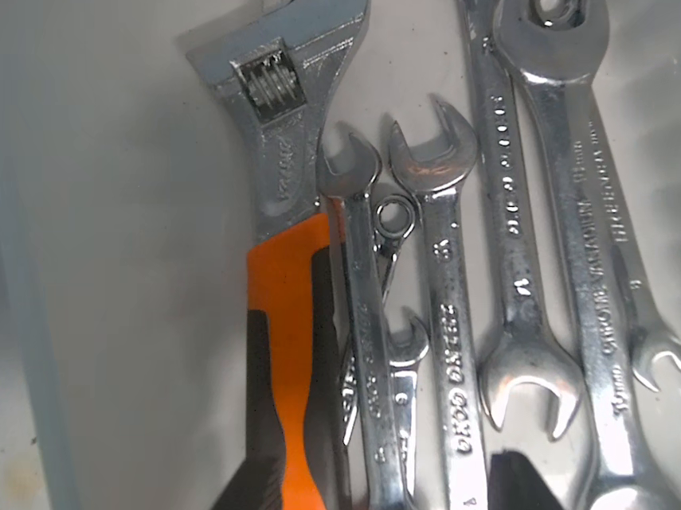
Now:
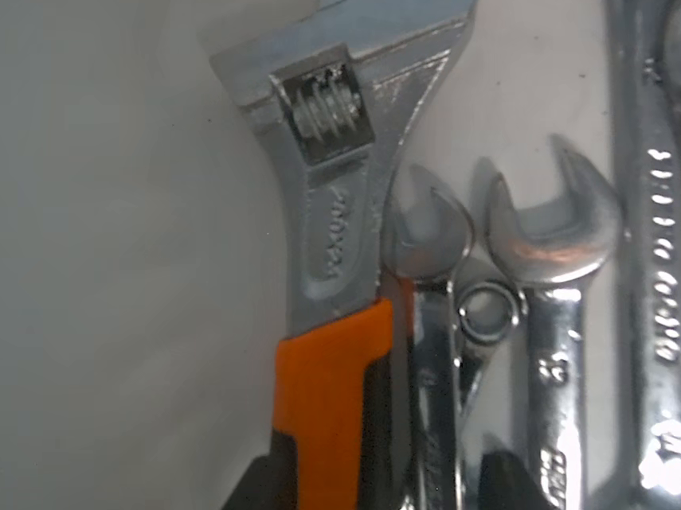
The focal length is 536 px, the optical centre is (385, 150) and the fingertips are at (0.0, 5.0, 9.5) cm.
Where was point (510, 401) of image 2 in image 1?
[418, 283]
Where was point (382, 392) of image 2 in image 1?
[325, 275]
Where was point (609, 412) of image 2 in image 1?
[483, 280]
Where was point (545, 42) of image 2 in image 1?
[419, 32]
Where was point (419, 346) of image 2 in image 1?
[348, 244]
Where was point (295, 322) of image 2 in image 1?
[259, 233]
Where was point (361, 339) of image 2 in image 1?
[307, 238]
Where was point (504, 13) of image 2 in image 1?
[389, 14]
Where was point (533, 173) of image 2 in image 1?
[418, 121]
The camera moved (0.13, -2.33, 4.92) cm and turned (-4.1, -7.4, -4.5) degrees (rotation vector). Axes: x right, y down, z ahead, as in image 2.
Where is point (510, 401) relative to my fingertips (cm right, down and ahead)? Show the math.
Same point in image 1: (418, 283)
Lens distortion: small
Without the rotation = (418, 283) rotated by (4.1, 7.4, 4.5) degrees = (478, 249)
Parallax in y = 249 - 401 = -152 px
Pixels from centre = 249 - 150 = 99 px
Depth = (focal length * move down - pixels from centre * move ahead) / parallax = (536 * (-2.33) - 99 * 4.92) / (-152) = (-1248.88 - 487.08) / (-152) = -1735.96 / (-152) = 11.4 cm
Right of the camera: about 2.7 cm
Down from the camera: about 5.0 cm
From the fingertips = (right, down, depth) - fingertips = (2.7, 5.0, 11.4) - (0.0, 5.0, 9.5) = (2.7, 0.0, 1.9) cm
Would the fingertips close on that exact spot? no
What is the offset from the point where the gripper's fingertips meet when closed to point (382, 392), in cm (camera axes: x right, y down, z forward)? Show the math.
Same point in image 1: (325, 275)
Lens distortion: small
Without the rotation = (325, 275) rotated by (4.1, 7.4, 4.5) degrees = (387, 232)
Parallax in y = 232 - 392 = -160 px
Pixels from centre = 232 - 150 = 82 px
Depth = (focal length * move down - pixels from centre * move ahead) / parallax = (536 * (-2.33) - 82 * 4.92) / (-160) = (-1248.88 - 403.44) / (-160) = -1652.32 / (-160) = 10.3 cm
Right of the camera: about 0.0 cm
Down from the camera: about 4.3 cm
From the fingertips = (right, down, depth) - fingertips = (0.0, 4.3, 10.3) - (0.0, 5.0, 9.5) = (0.0, -0.7, 0.8) cm
Would the fingertips close on that exact spot? maybe
